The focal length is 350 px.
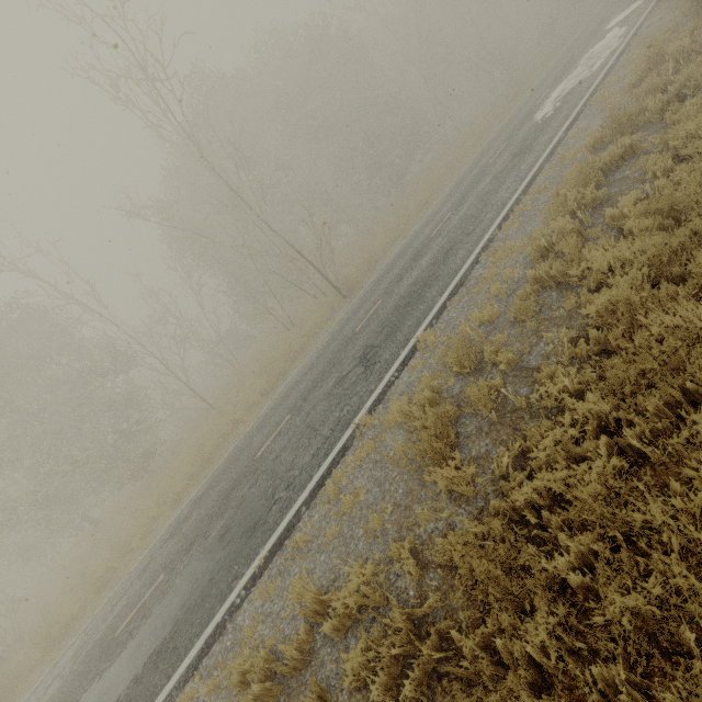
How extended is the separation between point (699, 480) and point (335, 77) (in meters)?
33.5

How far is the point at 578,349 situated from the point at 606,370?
0.61m

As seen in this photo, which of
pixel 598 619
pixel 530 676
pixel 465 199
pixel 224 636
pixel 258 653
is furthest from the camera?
pixel 465 199

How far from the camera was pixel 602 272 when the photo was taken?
5520 mm

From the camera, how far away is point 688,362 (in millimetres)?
3367

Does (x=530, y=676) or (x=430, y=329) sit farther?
(x=430, y=329)

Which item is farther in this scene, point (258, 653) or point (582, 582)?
point (258, 653)

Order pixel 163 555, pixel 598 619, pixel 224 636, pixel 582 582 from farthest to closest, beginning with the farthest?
1. pixel 163 555
2. pixel 224 636
3. pixel 582 582
4. pixel 598 619

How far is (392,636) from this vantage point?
3.55 meters

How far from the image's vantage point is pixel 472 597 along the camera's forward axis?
338 centimetres

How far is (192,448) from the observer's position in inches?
730

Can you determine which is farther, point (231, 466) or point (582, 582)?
point (231, 466)

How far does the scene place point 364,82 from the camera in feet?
102

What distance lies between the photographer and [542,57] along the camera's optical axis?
28.0 m

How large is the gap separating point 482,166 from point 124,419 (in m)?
25.4

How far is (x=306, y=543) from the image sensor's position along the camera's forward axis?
19.6 ft

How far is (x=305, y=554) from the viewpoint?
19.0 feet

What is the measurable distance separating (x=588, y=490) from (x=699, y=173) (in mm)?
5344

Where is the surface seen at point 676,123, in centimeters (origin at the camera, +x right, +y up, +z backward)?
(600, 420, -647)

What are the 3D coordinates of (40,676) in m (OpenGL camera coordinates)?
(-9.84, -10.29, -11.11)

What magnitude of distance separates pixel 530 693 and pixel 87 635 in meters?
12.6

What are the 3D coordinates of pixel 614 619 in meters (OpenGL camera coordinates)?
(1.80, -1.83, -2.39)

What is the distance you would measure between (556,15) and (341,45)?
2642 centimetres
